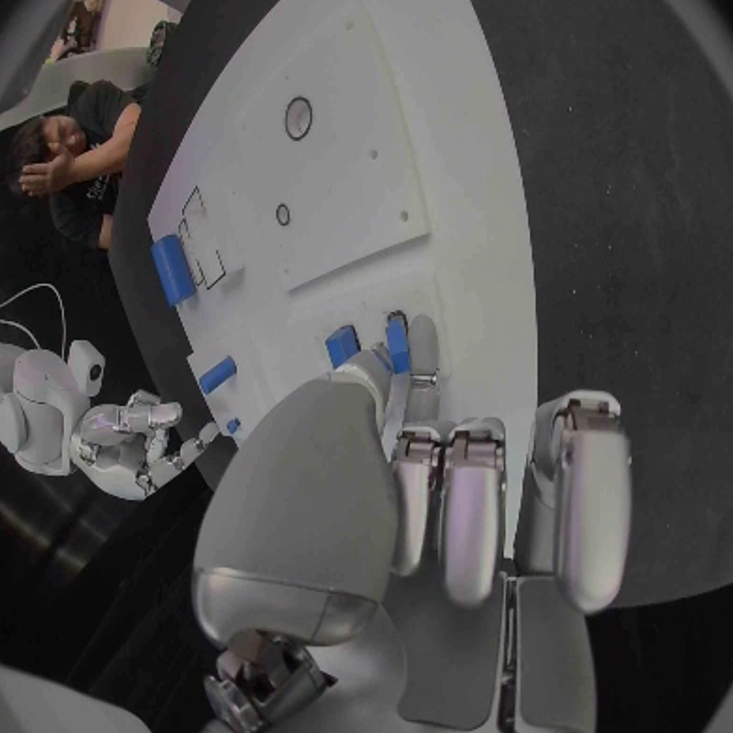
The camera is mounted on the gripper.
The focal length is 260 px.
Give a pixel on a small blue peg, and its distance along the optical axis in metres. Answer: [399, 341], 0.14 m
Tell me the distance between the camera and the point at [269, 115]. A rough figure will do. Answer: Approximately 0.14 m
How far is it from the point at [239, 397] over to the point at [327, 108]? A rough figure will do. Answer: Approximately 0.24 m
